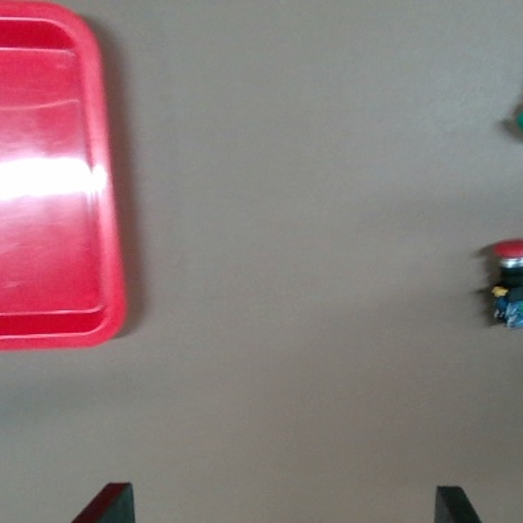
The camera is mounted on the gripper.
If the photo were flipped horizontally, which side would the red-capped button near (522, 247) be on, right or left?
Answer:
Left.
Would the NumPy slice img[:, :img.shape[1] // 2] include the red-capped button near (522, 247)?
Answer:
No.
